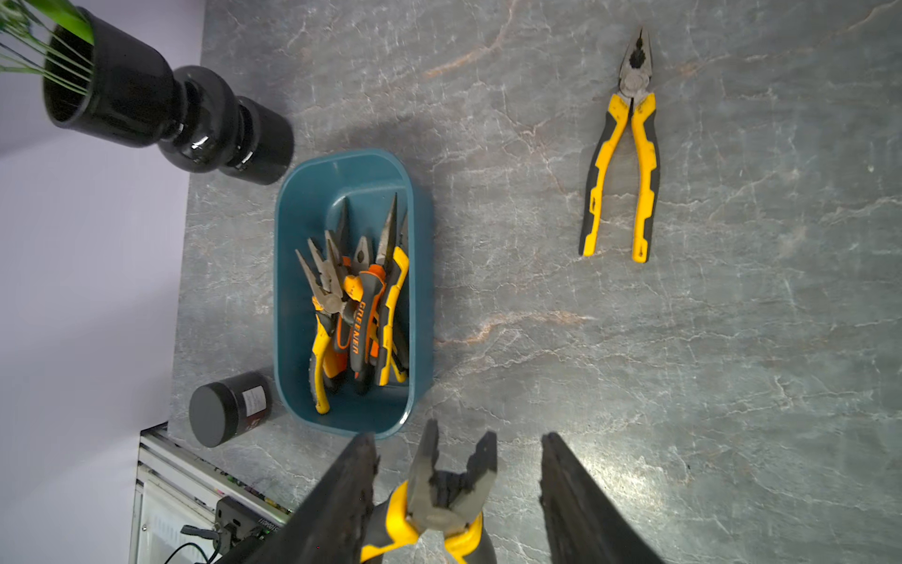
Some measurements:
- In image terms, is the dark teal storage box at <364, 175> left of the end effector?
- Yes
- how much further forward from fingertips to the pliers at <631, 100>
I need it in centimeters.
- 22.6 cm
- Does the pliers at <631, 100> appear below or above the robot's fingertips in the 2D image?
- Above
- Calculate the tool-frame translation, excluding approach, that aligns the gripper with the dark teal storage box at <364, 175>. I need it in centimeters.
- Left by 9.7 cm, up by 2.6 cm
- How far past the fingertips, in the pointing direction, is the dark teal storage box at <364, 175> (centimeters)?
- 28.3 cm
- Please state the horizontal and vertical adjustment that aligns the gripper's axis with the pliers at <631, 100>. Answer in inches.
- Right by 5.6 in, up by 3.6 in
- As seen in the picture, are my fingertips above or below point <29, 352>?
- Below
